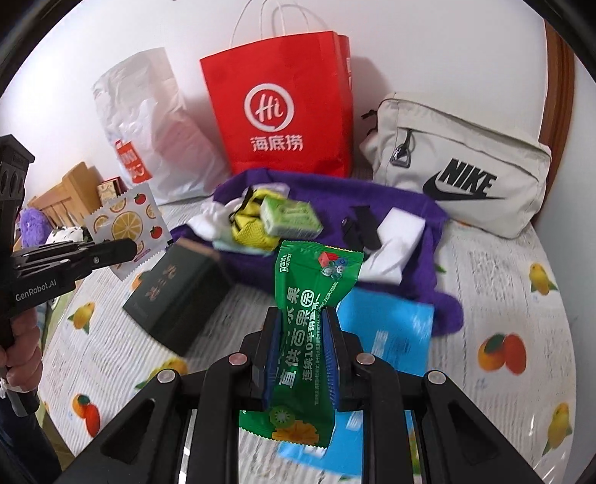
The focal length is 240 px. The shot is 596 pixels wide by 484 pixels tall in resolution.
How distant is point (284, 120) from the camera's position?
0.34m

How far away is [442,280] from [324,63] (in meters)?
0.33

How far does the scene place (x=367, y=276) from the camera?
0.24 m

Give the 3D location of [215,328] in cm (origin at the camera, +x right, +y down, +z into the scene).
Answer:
(-9.7, 10.1, 25.2)

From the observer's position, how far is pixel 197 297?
0.23 metres

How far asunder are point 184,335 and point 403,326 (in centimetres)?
22.1

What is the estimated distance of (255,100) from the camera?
0.33 meters

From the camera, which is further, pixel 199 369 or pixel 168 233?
pixel 199 369

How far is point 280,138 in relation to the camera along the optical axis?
1.206 feet

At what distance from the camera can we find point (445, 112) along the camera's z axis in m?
0.26

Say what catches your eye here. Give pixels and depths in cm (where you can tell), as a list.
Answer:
- green snack packet (308, 300): 12.8 cm
- wooden chair (63, 193)
- blue box (388, 327): 16.9 cm

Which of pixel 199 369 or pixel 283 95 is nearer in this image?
pixel 199 369

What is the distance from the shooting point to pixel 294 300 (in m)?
0.13

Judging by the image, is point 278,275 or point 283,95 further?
point 283,95

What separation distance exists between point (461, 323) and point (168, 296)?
32.1 centimetres

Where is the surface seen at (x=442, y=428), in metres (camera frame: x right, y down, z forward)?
(0.039, 0.049, 0.038)

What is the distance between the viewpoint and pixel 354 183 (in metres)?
0.36

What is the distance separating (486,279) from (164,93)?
0.58 meters
